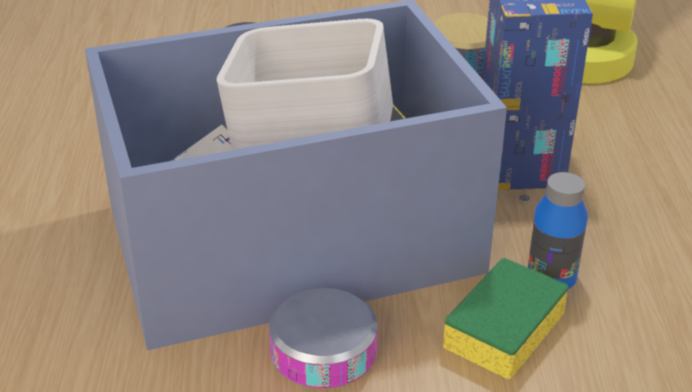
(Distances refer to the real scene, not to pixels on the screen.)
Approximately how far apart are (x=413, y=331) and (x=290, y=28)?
281mm

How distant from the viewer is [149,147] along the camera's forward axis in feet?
3.12

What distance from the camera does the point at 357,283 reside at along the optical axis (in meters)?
0.87

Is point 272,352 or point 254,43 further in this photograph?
point 254,43

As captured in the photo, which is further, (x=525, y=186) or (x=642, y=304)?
(x=525, y=186)

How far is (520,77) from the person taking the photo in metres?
0.94

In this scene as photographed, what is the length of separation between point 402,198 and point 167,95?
24.4 centimetres

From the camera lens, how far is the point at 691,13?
51.79 inches

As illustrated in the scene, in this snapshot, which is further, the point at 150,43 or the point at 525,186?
the point at 525,186

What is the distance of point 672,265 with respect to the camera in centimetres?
92.0

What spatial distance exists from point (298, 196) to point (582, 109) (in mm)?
457

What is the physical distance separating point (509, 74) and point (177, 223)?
341 millimetres

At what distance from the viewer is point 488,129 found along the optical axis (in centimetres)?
81.7

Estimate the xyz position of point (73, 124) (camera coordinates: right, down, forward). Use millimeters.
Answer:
(-289, -76, 1104)

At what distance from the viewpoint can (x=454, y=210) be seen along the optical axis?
85.5cm

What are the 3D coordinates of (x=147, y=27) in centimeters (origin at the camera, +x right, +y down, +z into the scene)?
(-24.5, -20.8, 128.3)

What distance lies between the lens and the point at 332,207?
811 mm
